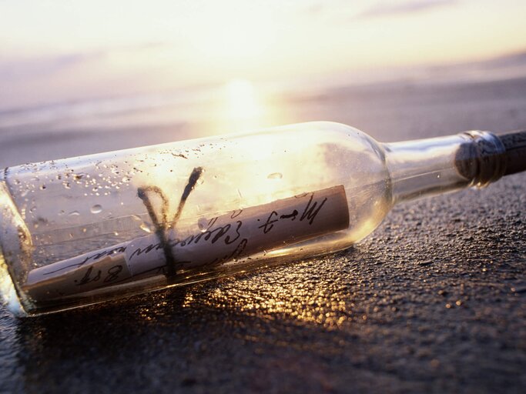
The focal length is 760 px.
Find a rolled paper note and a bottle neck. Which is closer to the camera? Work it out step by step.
Rolled paper note: at (197, 245), depth: about 40.3 cm
Bottle neck: at (444, 164), depth: about 45.8 cm
Depths: 40.3 < 45.8
Answer: rolled paper note
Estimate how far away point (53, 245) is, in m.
0.413
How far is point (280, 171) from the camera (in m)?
0.437
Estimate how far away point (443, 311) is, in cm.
35.8
